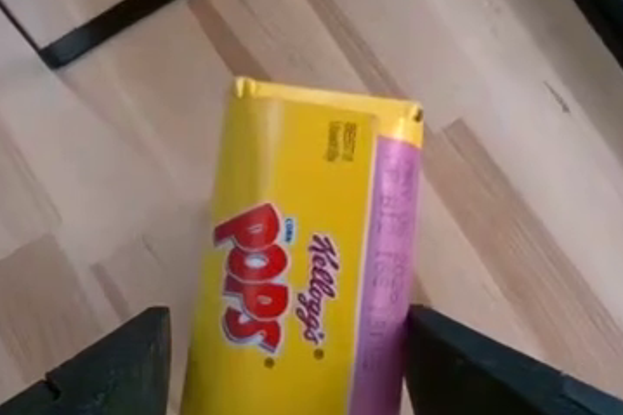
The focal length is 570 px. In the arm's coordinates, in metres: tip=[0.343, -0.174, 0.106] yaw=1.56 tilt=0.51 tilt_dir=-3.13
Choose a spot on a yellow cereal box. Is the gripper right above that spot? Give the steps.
Yellow cereal box: pixel (292, 393)
Where the gripper would land: (294, 327)
Gap right in the picture ≈ -0.002 m
Gap up in the picture ≈ -0.010 m
Picture right, in the arm's axes = (cos(yaw), sin(yaw)) = (cos(1.56), sin(1.56)) = (0.011, 1.000)
Picture up, in the arm's axes = (-sin(yaw), cos(yaw)) = (-1.000, 0.011)
Move = gap right · picture right + gap up · picture up = -0.002 · (0.011, 1.000) + (-0.010) · (-1.000, 0.011) = (0.010, -0.002) m
Goal = tip + move = (0.343, -0.174) + (0.010, -0.002) = (0.353, -0.176) m
Length of the move = √(0.010² + (-0.002)²) = 0.010 m
Lined up (within 0.02 m)? 0.010 < 0.02, so yes
